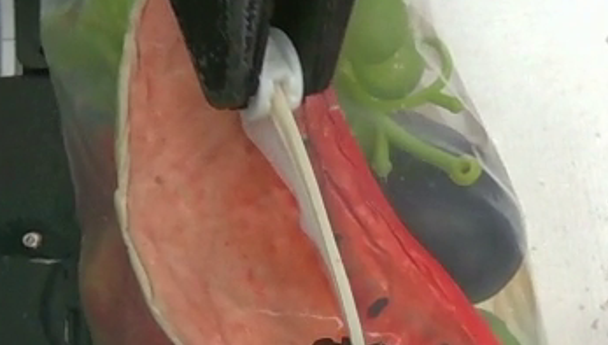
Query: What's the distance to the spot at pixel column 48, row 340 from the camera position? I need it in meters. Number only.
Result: 0.37
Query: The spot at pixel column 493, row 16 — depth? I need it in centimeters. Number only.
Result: 44
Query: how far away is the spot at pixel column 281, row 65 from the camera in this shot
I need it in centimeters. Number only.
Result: 14
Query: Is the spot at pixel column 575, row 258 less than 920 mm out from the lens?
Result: Yes.
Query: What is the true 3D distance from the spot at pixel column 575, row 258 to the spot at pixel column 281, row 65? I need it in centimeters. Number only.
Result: 30
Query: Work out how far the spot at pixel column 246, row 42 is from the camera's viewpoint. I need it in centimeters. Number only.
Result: 13
